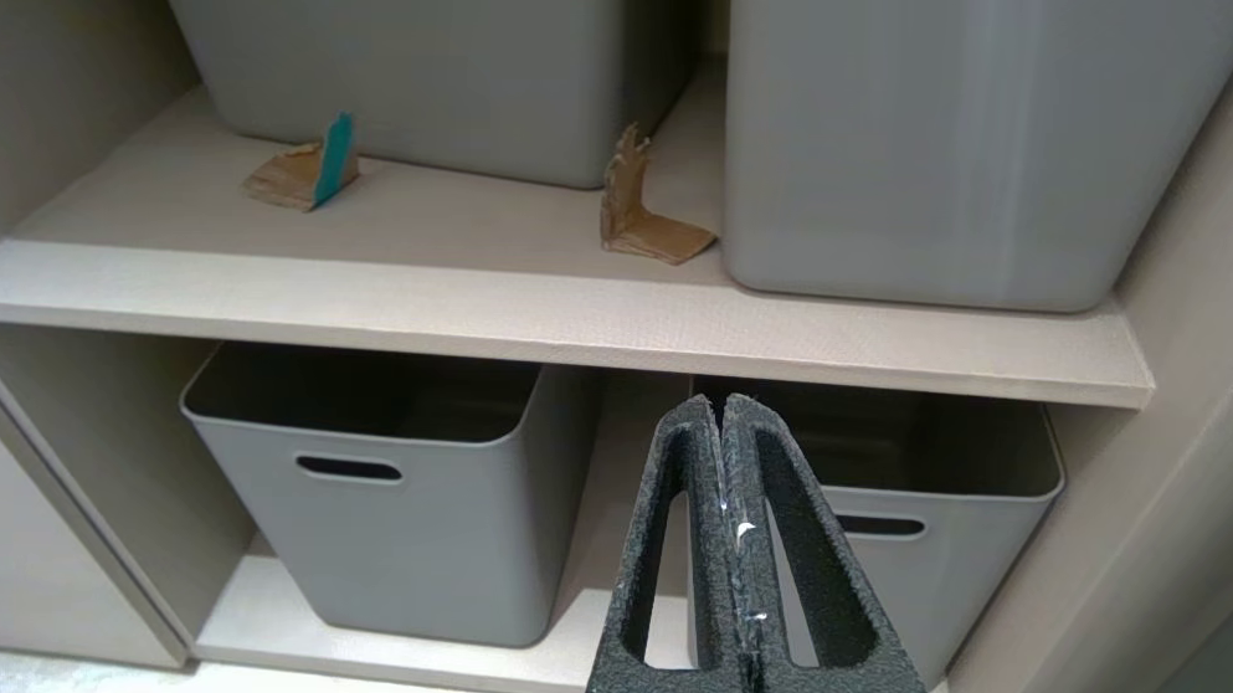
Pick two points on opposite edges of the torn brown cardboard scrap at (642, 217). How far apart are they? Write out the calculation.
Real span ~ 7.3 cm
Edges: (607, 166), (674, 263)
Span in the image = sqrt((674 - 607)**2 + (263 - 166)**2) = 118 px
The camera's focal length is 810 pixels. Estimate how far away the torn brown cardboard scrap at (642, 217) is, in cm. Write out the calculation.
Distance from the camera = focal length * real span / span in the image = 810 * 7.3 / 118 = 50.1 cm
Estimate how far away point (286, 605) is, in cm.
80.1
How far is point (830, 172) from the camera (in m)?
0.419
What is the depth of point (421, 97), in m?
0.548
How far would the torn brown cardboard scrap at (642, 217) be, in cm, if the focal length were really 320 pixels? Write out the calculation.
Distance from the camera = focal length * real span / span in the image = 320 * 7.3 / 118 = 19.8 cm
